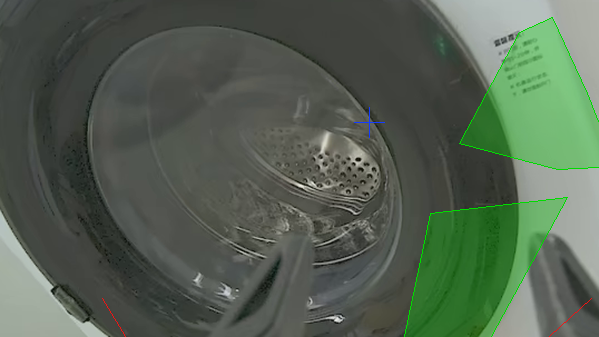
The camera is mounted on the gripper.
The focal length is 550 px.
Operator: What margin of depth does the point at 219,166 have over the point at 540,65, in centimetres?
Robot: approximately 19.3 cm
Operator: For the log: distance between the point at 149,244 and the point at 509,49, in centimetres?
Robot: approximately 42.1 cm
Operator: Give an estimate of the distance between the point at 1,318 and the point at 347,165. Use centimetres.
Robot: approximately 117.0 cm
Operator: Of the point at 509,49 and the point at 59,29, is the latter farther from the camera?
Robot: yes
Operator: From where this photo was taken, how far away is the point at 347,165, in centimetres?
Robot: approximately 53.1 cm
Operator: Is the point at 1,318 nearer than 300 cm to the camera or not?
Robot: yes
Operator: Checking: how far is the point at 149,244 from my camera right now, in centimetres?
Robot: approximately 62.1 cm
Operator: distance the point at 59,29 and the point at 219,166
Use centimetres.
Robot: approximately 17.8 cm
